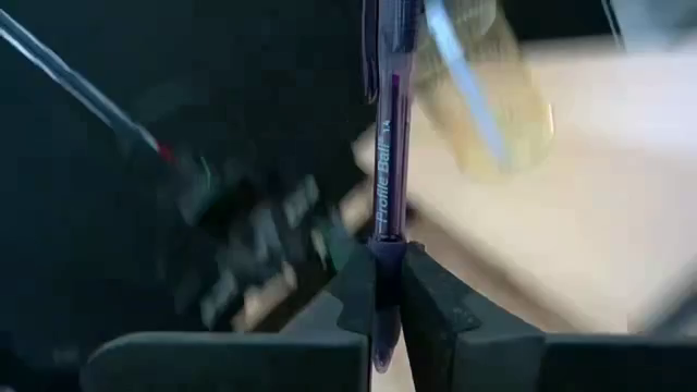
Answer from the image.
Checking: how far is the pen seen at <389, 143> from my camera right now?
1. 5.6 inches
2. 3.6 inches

2

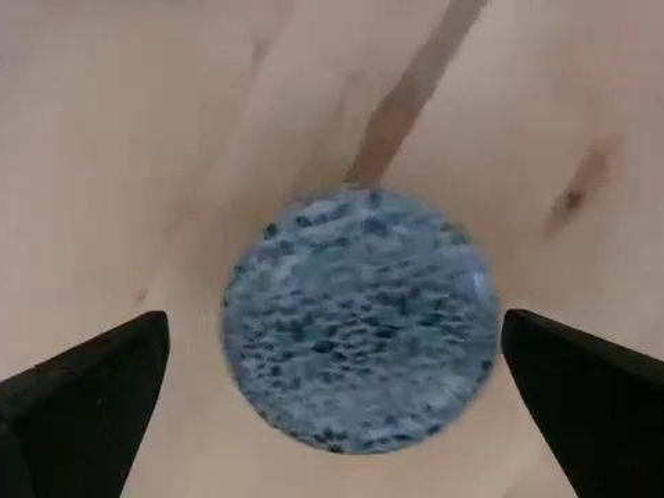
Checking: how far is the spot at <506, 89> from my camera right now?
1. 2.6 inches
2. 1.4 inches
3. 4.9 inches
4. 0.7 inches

3

